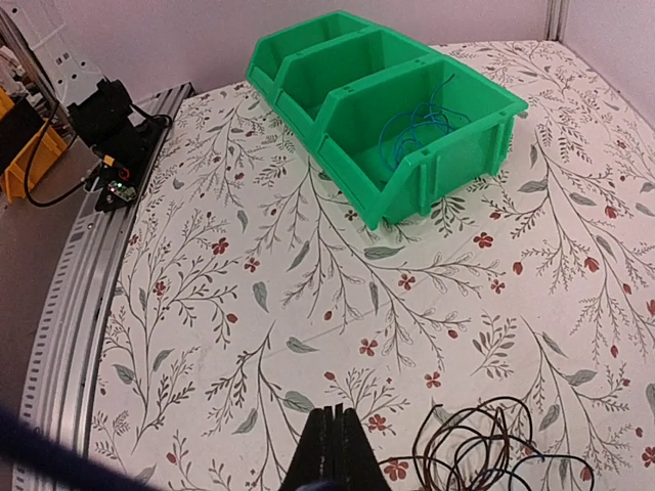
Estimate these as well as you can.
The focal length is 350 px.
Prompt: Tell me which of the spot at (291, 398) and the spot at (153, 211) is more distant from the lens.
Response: The spot at (153, 211), by depth.

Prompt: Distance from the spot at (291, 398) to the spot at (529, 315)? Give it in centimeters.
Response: The distance is about 19.4 cm.

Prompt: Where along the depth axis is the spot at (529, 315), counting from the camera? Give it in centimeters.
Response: Its depth is about 23.9 cm.

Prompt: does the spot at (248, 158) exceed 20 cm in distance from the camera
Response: yes

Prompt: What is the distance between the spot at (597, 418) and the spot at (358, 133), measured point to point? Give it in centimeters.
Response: Looks like 33.9 cm.

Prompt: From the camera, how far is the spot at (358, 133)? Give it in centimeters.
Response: Roughly 35.0 cm from the viewpoint.

